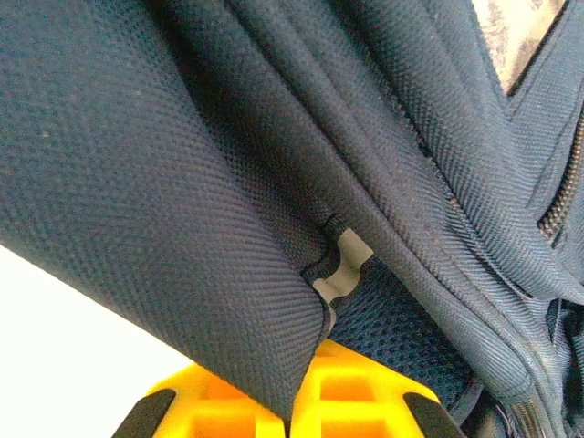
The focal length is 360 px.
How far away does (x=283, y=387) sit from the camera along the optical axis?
0.064 m

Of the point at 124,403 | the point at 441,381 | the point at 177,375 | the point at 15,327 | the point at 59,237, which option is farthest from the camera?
the point at 124,403

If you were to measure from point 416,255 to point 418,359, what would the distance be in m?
0.032

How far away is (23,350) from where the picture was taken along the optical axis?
140 mm

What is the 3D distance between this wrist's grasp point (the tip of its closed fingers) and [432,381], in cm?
3.9

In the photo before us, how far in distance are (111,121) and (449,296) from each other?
0.080 metres

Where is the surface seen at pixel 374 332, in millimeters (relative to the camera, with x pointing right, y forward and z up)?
(23, 94, -29)

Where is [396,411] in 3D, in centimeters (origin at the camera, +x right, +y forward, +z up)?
(1.8, 5.7, -3.1)

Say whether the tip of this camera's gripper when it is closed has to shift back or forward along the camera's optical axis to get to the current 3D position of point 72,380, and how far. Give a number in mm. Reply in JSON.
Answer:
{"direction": "forward", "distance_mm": 57}

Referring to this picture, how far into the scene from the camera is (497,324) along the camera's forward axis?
0.092m

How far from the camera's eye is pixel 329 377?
0.231ft

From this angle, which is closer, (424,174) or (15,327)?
(424,174)

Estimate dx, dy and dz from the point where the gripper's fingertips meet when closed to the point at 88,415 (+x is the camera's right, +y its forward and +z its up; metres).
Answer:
(-0.088, 0.063, -0.051)

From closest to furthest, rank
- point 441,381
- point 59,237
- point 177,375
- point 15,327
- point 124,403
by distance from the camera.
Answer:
point 59,237 → point 177,375 → point 441,381 → point 15,327 → point 124,403

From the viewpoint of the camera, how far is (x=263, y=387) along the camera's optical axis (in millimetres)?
62

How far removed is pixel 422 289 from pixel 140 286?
0.207 ft

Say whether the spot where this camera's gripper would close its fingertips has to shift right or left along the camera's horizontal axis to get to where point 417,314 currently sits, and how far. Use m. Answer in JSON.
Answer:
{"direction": "right", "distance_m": 0.034}

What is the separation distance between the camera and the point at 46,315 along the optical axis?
14.1cm

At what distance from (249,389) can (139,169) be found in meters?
0.040

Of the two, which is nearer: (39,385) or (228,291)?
(228,291)

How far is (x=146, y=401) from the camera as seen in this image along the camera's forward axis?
6.0 cm

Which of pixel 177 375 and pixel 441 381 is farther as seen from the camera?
pixel 441 381

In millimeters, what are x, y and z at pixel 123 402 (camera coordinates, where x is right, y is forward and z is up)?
(-75, 164, -83)

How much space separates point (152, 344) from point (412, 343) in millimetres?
121

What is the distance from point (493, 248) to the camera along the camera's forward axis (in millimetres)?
90

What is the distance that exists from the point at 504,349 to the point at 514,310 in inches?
0.42

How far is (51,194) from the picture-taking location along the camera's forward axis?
46 mm
